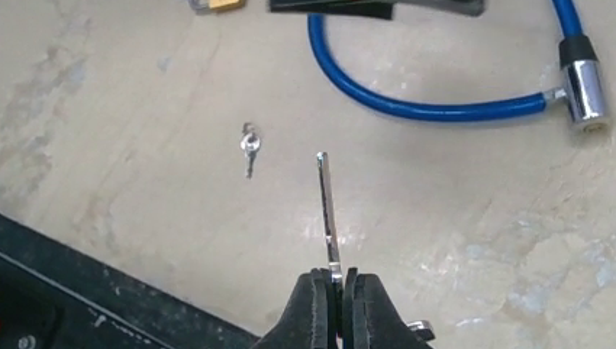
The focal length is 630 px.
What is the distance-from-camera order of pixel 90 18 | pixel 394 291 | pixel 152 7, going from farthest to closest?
pixel 90 18, pixel 152 7, pixel 394 291

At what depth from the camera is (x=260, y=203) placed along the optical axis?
48.4cm

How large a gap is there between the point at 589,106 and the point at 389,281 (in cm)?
16.8

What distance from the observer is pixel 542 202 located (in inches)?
15.12

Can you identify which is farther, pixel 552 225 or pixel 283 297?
pixel 283 297

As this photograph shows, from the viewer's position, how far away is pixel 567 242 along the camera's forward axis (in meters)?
0.37

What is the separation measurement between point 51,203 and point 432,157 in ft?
1.18

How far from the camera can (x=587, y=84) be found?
367mm

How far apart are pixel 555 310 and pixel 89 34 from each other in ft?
1.65

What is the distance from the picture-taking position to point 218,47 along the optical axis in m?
0.55

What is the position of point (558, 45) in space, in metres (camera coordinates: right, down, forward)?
(0.161, -0.083, 0.392)

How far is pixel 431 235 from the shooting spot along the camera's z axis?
413 mm

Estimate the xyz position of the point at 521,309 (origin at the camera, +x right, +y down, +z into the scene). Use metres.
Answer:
(0.129, 0.081, 0.373)

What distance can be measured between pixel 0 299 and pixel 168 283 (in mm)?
172

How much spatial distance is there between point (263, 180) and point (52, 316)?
0.21 metres

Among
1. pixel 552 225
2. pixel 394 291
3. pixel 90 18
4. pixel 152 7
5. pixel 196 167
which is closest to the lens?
pixel 552 225

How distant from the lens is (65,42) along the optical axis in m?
0.65

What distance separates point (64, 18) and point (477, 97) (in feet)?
1.47

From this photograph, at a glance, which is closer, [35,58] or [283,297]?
[283,297]

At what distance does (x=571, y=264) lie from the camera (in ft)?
1.20

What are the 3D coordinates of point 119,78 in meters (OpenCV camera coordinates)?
(-0.174, -0.089, 0.597)

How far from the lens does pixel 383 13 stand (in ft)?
1.20

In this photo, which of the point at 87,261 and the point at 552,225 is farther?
the point at 87,261
